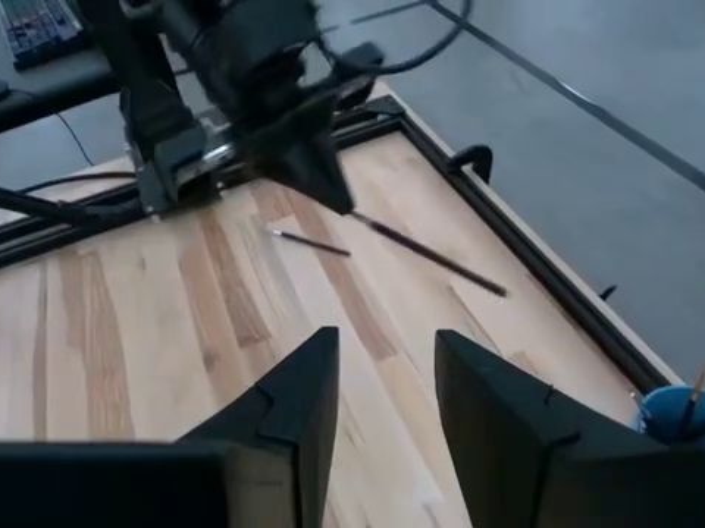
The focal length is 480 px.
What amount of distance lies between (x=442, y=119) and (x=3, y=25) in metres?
1.767

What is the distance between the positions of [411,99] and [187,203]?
1.949 meters

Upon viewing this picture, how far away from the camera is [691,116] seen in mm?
2186

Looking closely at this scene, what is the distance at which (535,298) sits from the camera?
56.8cm

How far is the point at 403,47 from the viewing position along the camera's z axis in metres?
2.782

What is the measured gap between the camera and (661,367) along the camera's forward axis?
48.7 centimetres

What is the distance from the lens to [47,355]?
0.567m

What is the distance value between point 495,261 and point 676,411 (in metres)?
0.278

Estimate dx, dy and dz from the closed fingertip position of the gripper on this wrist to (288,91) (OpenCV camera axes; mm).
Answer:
(-51, -134, 208)

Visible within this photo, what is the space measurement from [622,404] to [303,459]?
1.670 ft

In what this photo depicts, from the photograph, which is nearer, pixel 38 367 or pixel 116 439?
pixel 116 439

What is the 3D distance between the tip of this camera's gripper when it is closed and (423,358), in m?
0.433

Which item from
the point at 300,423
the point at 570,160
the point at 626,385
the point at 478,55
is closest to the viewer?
the point at 300,423

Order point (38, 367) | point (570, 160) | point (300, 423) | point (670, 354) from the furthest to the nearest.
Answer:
point (570, 160)
point (670, 354)
point (38, 367)
point (300, 423)

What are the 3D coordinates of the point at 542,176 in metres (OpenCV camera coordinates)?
(0.789, -0.364, 1.996)

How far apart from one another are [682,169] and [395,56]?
155.0 centimetres

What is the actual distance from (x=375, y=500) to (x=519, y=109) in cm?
225.2

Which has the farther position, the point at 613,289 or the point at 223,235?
the point at 613,289

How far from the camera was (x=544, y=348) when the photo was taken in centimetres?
52.5

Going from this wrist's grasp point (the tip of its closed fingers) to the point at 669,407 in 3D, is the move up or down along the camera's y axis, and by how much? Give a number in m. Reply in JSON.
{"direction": "down", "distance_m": 0.089}

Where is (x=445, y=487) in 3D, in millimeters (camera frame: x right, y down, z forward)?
(86, 206, 440)

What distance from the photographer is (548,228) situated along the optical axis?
1812 mm

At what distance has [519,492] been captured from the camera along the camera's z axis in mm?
66

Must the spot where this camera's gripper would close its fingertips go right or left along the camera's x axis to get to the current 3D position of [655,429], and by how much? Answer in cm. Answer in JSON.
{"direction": "right", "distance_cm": 22.3}

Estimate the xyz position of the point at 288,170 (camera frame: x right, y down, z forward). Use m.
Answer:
(-0.045, -0.066, 0.337)

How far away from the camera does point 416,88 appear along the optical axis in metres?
2.492

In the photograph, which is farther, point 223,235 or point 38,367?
point 223,235
